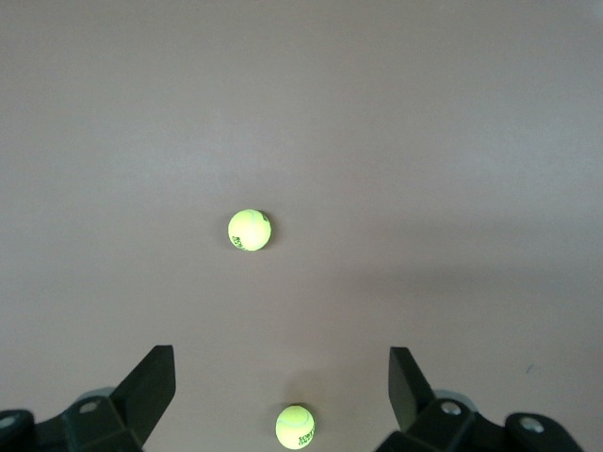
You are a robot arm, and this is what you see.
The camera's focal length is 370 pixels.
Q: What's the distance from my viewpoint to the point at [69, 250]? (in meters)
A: 0.648m
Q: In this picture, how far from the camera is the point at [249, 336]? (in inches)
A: 25.7in
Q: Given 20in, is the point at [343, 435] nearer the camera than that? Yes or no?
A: No
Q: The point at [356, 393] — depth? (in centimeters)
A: 65.7cm
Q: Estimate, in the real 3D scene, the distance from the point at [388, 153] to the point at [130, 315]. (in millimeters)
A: 538mm
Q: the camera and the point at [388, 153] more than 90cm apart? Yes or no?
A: No
